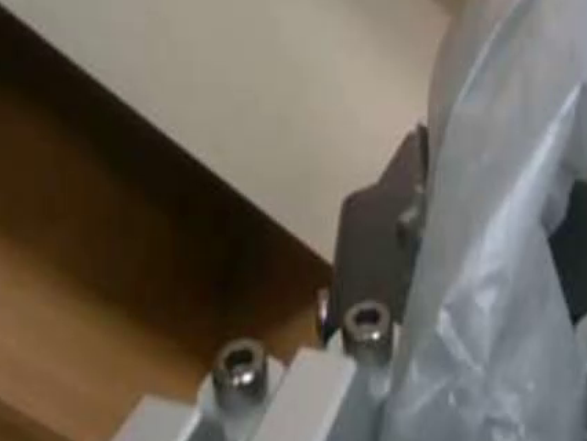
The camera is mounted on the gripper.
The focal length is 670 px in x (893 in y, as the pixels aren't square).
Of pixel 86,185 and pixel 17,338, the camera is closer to pixel 17,338.
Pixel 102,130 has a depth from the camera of 63.0 centimetres.
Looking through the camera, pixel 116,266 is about 57.6 centimetres away.
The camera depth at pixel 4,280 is 52.0 centimetres.
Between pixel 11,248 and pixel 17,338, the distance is 5.6 centimetres.
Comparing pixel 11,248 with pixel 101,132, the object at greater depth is pixel 101,132.
